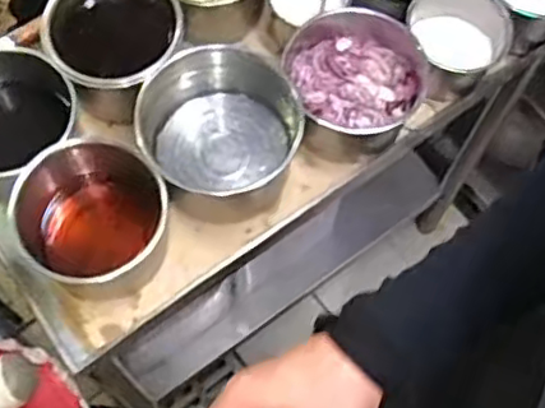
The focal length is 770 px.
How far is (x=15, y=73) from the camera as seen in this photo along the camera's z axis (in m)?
0.841

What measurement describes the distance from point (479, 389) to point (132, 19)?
0.577m

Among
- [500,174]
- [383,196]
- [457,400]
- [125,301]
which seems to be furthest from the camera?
[500,174]

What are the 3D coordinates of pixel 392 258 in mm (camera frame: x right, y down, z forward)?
(260, 118, 1673)

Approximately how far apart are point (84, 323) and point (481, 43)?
583 millimetres

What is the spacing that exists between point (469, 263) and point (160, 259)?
0.430 m

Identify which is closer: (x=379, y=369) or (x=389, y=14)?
(x=379, y=369)

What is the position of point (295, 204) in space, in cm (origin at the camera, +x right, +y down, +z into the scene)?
(2.6, 0.1, 87.0)

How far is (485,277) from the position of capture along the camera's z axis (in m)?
0.479

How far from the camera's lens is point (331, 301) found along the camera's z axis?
1591mm

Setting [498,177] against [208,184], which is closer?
[208,184]

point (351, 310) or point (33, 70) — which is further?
point (33, 70)

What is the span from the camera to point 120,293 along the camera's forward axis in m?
0.829

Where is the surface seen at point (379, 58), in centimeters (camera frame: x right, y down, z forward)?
(12.3, -16.8, 88.5)

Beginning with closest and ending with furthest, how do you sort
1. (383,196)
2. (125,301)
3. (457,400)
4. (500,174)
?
(457,400), (125,301), (383,196), (500,174)

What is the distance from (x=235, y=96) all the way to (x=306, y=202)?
0.479 feet

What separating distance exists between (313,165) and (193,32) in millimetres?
217

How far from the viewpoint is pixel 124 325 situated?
81.5 cm

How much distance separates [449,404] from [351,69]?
1.595ft

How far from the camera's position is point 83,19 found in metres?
0.843

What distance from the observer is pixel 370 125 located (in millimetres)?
831

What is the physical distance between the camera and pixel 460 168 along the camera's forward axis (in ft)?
4.289

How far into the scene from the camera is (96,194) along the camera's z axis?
2.812 ft
